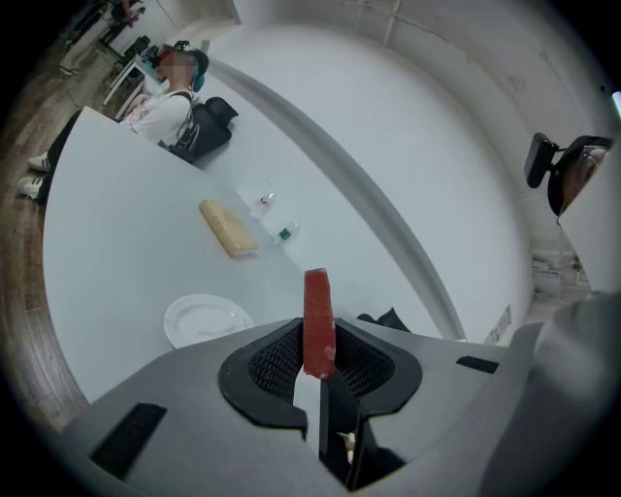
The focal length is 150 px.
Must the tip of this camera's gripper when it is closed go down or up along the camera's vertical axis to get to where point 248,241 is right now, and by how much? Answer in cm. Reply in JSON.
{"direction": "up", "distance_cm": 7.5}

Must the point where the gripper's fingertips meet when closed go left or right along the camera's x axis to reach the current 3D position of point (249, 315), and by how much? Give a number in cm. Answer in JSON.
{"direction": "left", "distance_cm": 15.4}

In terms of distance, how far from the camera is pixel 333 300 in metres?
0.969

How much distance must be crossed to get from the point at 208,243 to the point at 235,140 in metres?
1.100

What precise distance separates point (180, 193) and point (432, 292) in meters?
1.576

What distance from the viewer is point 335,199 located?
95.7cm

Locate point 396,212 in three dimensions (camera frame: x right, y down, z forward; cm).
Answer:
(51.1, -21.7, 82.3)

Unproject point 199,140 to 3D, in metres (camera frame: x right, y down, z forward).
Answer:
(-0.812, -0.765, 0.749)

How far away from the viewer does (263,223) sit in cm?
96.9

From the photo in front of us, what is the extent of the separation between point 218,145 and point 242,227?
0.908 m

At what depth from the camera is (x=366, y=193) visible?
951 millimetres

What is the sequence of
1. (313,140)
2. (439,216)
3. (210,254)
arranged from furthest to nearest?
1. (313,140)
2. (439,216)
3. (210,254)

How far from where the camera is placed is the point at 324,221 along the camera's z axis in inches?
37.82

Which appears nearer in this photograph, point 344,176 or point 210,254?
point 210,254

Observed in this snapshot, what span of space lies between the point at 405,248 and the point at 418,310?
1.684 ft

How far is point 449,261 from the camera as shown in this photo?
0.794m

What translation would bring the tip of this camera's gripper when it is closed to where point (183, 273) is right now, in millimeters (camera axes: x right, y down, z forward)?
(-254, -4, 115)

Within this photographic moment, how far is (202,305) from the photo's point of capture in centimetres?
20.9

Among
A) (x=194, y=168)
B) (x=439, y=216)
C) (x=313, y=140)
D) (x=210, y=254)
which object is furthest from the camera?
(x=313, y=140)

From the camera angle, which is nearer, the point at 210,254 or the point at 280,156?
the point at 210,254

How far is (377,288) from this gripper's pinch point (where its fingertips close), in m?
0.992

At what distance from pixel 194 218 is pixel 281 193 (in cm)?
68.0

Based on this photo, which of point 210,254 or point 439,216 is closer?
point 210,254

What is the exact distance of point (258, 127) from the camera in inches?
37.37

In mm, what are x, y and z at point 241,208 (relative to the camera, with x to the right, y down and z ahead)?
(-435, -236, 819)

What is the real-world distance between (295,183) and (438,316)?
61.79 inches

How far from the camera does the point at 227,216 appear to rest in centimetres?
46.2
